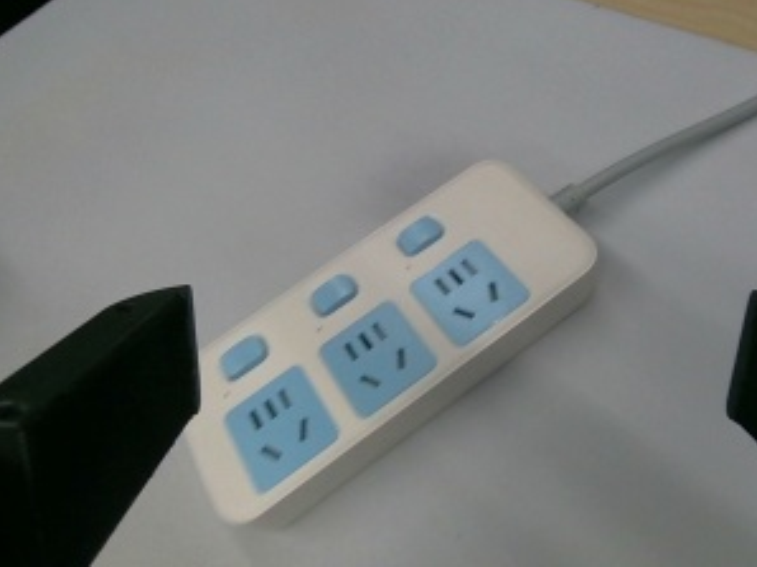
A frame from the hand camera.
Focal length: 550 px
**Question:** In the real world, how long is the power strip (m)?
**Answer:** 0.164m

**Question:** How long is the white casing please (m)?
**Answer:** 0.163m

**Question:** Please work out how wide the power strip is. Give it in m.
**Answer:** 0.072m

**Question:** How wide is the white casing where the fingers would close on it (m)?
**Answer:** 0.072m

